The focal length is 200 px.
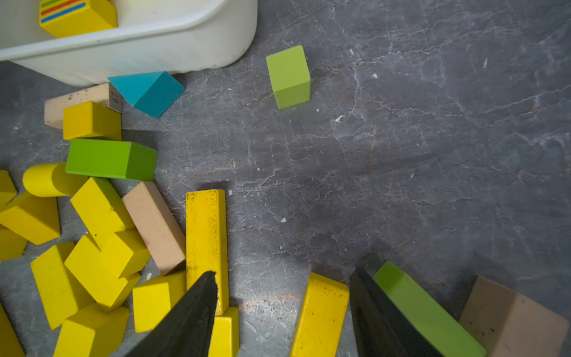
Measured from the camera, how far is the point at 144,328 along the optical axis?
0.14m

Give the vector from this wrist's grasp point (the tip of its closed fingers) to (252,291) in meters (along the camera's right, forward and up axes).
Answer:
(-0.025, 0.072, -0.042)

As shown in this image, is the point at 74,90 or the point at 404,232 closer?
the point at 404,232

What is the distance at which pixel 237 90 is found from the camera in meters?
0.19

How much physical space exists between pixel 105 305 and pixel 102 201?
8.1 cm

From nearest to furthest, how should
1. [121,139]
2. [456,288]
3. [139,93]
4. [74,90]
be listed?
[456,288] < [139,93] < [121,139] < [74,90]

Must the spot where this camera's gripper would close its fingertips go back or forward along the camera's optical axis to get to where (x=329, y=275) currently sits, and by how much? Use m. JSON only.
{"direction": "forward", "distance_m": 0.065}

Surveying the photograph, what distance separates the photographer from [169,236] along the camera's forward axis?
16.8cm

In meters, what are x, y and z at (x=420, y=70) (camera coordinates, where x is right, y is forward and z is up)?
(0.121, 0.173, 0.082)

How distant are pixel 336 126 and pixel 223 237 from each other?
0.13m

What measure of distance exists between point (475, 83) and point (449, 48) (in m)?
0.04

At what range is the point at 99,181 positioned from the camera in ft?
0.60

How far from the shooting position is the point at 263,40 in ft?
0.64

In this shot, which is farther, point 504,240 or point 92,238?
point 92,238

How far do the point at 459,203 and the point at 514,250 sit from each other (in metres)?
0.04

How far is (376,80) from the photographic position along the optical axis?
0.18 metres

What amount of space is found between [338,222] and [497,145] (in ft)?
0.45

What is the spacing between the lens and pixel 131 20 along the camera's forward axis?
221 millimetres

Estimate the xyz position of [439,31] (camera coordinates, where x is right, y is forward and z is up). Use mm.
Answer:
(139, 175, 115)

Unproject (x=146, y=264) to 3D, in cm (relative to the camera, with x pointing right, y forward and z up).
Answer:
(-12.2, 18.2, -7.8)

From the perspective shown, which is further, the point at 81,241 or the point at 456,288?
the point at 81,241

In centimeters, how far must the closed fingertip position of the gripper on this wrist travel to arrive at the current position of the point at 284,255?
7.3

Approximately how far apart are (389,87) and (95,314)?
0.30 metres

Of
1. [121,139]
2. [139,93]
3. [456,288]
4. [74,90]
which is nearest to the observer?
[456,288]

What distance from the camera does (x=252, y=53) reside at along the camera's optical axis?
196mm

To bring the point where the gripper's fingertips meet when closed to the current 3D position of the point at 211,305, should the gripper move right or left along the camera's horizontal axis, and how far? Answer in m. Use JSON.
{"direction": "left", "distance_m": 0.032}

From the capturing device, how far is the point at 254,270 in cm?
16.9
